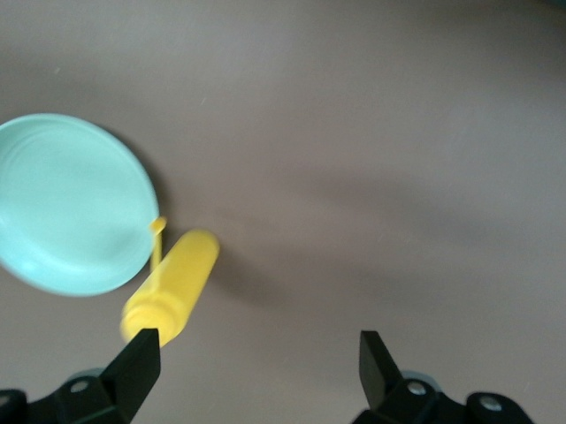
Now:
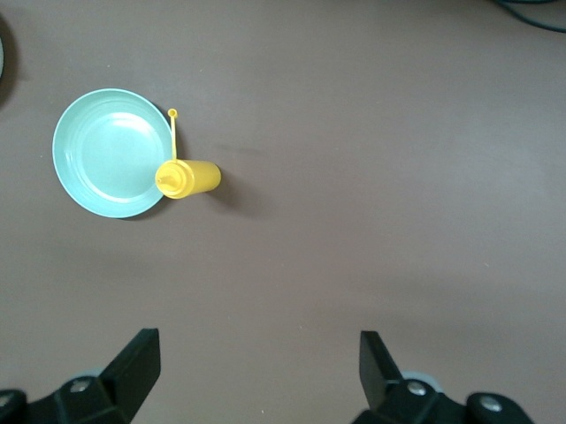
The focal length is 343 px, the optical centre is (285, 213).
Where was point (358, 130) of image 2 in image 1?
[417, 214]
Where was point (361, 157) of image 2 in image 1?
[413, 249]
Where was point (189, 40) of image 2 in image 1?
[187, 48]
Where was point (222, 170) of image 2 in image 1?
[222, 244]
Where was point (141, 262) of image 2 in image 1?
[104, 341]
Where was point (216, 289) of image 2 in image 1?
[201, 378]
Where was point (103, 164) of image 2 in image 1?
[48, 217]
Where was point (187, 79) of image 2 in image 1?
[179, 109]
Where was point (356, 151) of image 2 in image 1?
[409, 241]
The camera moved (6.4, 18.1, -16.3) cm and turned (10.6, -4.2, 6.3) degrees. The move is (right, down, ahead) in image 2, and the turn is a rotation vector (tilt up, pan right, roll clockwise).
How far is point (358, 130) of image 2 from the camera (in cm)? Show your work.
Match in image 1: (417, 214)
Lens distortion: small
Corrected for the turn = (417, 214) rotated by (-10.6, 4.2, -6.3) degrees = (452, 262)
Shift in y = 262 - 130 = 132 px
Pixels from centre = 262 - 213 = 49 px
Depth = (focal length · move down - pixels from centre · move ahead) / shift = (343 · 18.1 - 49 · (-16.3)) / 132 = (6208.3 - (-798.7)) / 132 = 7007 / 132 = 53.1 cm
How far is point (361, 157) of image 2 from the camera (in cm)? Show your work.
Match in image 1: (413, 249)
Lens distortion: small
Corrected for the turn = (413, 249) rotated by (-10.6, 4.2, -6.3) degrees = (455, 300)
Shift in y = 300 - 157 = 143 px
Pixels from centre = 300 - 213 = 87 px
Depth = (focal length · move down - pixels from centre · move ahead) / shift = (343 · 18.1 - 87 · (-16.3)) / 143 = (6208.3 - (-1418.1)) / 143 = 7626.4 / 143 = 53.3 cm
